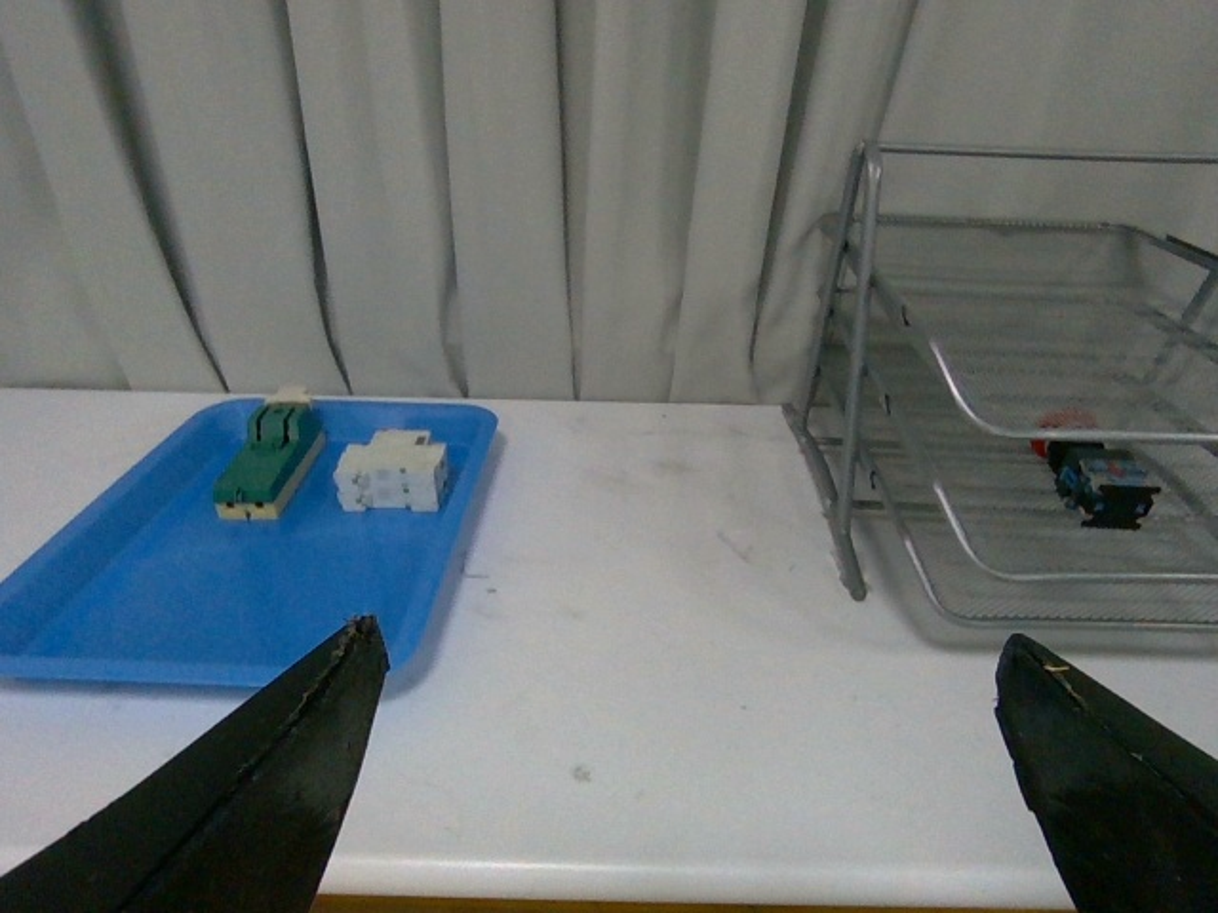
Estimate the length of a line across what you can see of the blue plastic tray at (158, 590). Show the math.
Actual span ≈ 26.8 cm
Edge pixels: (53, 540), (456, 546)
Span in pixels = √((456 - 53)² + (546 - 540)²) = 403 px
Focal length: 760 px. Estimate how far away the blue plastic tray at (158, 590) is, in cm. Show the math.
Depth = focal length · actual span / span in pixels = 760 · 26.8 / 403 = 50.5 cm
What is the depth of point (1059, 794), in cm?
8.6
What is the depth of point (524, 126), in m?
0.592
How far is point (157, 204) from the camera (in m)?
0.649
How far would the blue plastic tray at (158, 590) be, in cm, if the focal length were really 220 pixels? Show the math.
Depth = focal length · actual span / span in pixels = 220 · 26.8 / 403 = 14.6 cm
